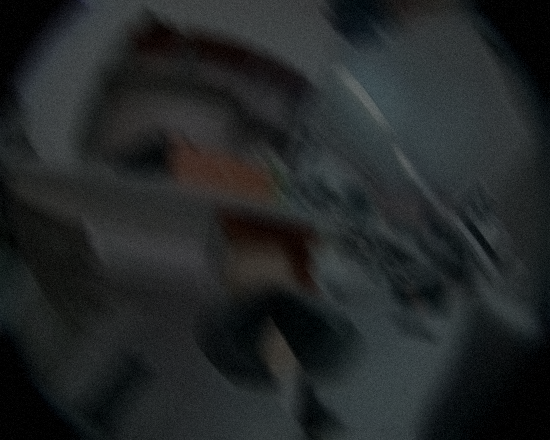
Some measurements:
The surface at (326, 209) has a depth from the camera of 273 centimetres.
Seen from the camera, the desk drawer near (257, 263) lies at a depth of 26 centimetres.
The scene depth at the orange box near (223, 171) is 27 centimetres.
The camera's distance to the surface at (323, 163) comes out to 375 centimetres.
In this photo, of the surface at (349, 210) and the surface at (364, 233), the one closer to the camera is the surface at (349, 210).
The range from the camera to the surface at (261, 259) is 27 centimetres.
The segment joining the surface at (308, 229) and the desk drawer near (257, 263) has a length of 13 centimetres.
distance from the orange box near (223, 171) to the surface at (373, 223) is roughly 240 centimetres
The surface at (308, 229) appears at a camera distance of 26 centimetres.
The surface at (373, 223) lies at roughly 187 centimetres from the camera.
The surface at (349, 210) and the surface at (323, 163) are 219 centimetres apart.
